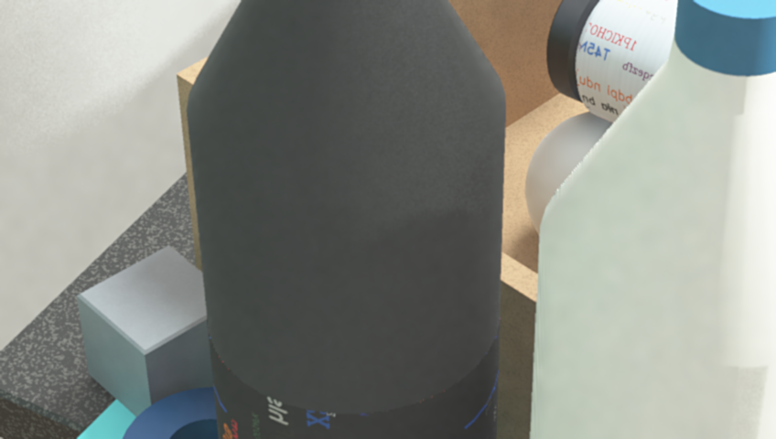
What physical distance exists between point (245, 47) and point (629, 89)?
27.8 cm

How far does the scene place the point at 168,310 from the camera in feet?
2.50

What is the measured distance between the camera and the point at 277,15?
0.51m

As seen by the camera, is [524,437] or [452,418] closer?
[452,418]

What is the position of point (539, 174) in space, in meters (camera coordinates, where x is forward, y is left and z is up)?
(0.811, -0.062, 0.018)

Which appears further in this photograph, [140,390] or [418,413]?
[140,390]

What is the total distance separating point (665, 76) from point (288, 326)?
138 mm

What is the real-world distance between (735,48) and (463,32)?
0.11 meters

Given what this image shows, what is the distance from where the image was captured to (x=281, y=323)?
547 mm

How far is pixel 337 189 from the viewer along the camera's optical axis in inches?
20.20

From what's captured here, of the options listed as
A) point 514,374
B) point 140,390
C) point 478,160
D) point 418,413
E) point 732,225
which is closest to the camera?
point 732,225

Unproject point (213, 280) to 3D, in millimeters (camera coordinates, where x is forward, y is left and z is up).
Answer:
(562, 49, -17)

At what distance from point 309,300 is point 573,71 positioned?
28.1cm

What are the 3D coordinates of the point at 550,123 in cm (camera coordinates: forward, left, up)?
(91.6, -7.5, 4.4)

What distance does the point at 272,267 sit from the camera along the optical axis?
0.53 metres

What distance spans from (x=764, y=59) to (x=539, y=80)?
0.47m

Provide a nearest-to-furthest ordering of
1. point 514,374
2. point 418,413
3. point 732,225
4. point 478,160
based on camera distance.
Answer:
1. point 732,225
2. point 478,160
3. point 418,413
4. point 514,374

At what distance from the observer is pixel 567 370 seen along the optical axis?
0.50 meters

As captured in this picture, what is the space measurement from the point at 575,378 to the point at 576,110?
0.44m

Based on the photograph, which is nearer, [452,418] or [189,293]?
[452,418]

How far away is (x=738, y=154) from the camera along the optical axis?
0.46 metres

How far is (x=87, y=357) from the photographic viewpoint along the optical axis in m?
0.79

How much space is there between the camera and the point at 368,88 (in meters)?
0.51
